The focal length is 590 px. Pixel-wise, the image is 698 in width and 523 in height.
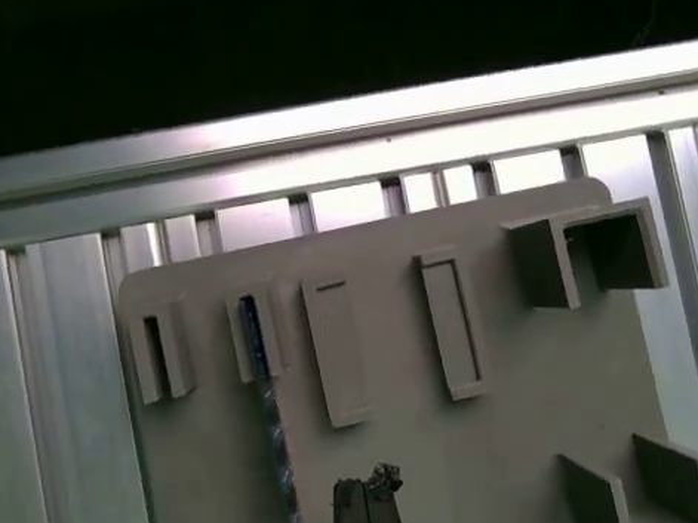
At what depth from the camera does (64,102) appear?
3.131 ft

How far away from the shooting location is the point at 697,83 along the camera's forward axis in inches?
10.66

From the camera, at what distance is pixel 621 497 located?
20.7cm

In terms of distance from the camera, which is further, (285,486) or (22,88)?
(22,88)

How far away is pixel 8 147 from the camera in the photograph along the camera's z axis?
94.3 cm

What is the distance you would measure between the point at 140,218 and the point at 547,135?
0.178m

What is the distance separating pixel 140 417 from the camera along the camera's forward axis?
0.233 metres

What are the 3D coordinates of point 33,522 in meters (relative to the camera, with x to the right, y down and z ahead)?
(-0.127, 0.105, 0.230)

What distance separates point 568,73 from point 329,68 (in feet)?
2.623

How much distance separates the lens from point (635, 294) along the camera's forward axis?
0.827 feet

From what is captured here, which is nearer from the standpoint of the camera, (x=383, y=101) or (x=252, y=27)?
(x=383, y=101)

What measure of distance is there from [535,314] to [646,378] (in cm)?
5.4

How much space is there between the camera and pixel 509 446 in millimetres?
243

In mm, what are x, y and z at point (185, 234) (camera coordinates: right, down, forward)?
(-67, -11, 240)

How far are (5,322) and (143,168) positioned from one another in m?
0.084

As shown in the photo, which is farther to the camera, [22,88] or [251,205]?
[22,88]

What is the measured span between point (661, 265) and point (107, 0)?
1.028 metres

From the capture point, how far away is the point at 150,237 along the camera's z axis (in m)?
0.238

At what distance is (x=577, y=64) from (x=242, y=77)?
81.5cm

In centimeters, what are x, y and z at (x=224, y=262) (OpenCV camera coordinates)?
(-5.0, 0.1, 23.5)

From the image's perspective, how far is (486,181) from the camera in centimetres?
25.8
